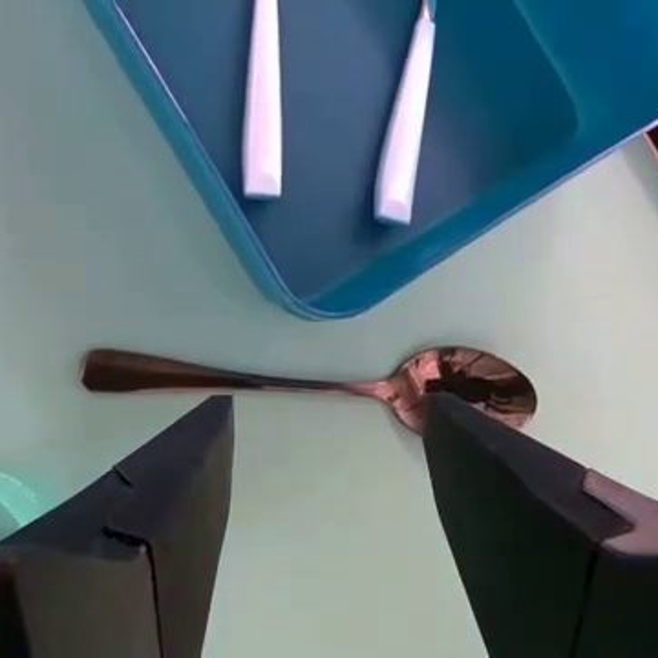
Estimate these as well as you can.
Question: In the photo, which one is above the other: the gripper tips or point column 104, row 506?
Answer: the gripper tips

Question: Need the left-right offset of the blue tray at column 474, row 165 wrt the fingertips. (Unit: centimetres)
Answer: right 6.8

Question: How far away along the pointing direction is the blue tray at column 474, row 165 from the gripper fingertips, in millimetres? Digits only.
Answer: 166

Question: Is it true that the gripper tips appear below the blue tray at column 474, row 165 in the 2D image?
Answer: yes

